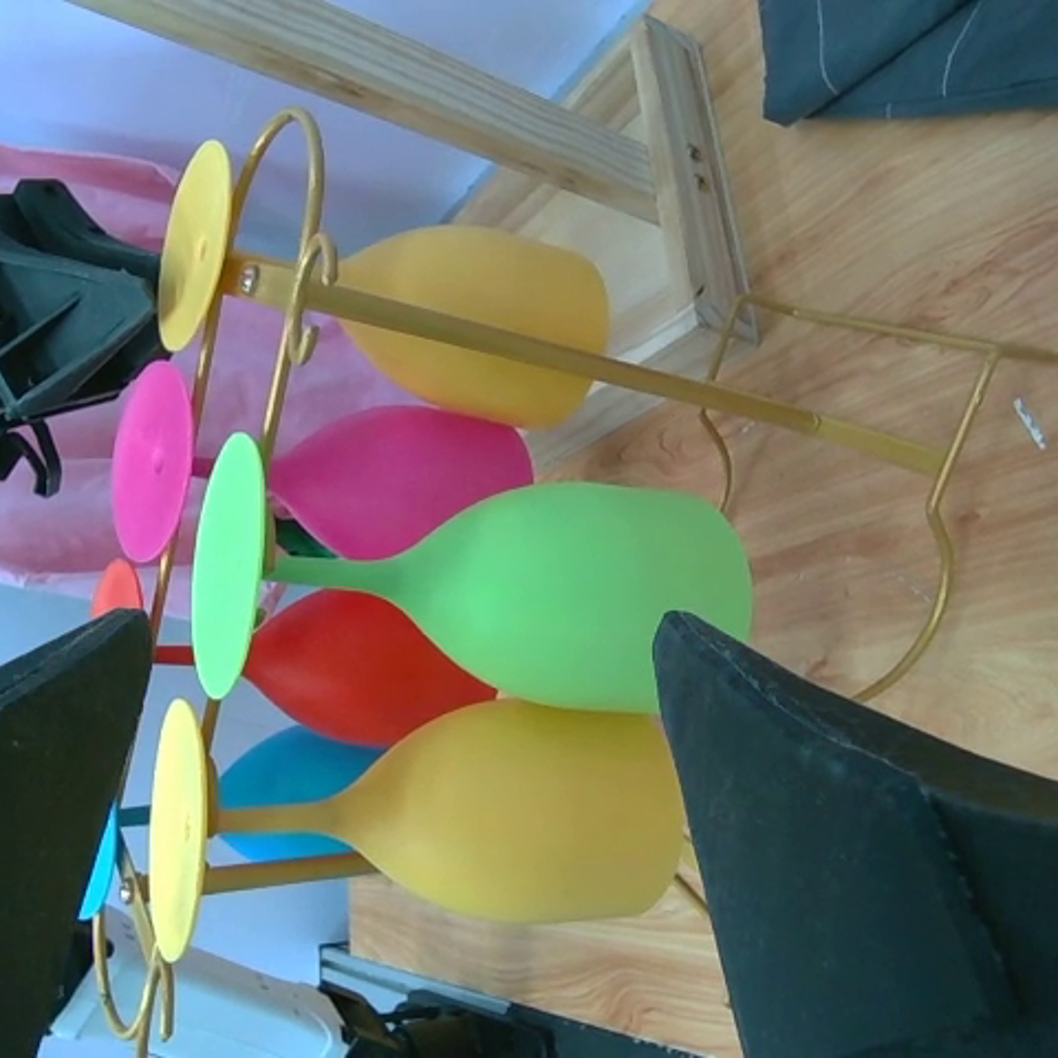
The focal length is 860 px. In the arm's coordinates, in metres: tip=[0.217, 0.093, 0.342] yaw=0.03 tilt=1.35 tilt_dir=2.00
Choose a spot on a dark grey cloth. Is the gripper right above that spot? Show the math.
Dark grey cloth: at (843, 56)
Going straight down, the gripper lands: right of the picture
Gap right in the picture ≈ -0.075 m
Gap up in the picture ≈ 0.326 m
Picture right, in the arm's axes = (cos(yaw), sin(yaw)) = (cos(0.03), sin(0.03)) = (1.000, 0.030)
Picture up, in the arm's axes = (-sin(yaw), cos(yaw)) = (-0.030, 1.000)
Move = gap right × picture right + gap up × picture up = -0.075 × (1.000, 0.030) + 0.326 × (-0.030, 1.000) = (-0.085, 0.324) m
Target = tip + move = (0.217, 0.093) + (-0.085, 0.324) = (0.132, 0.417) m
Length of the move = √((-0.085)² + 0.324²) = 0.335 m
Lined up (within 0.02 m)? 0.335 ≥ 0.02, so no
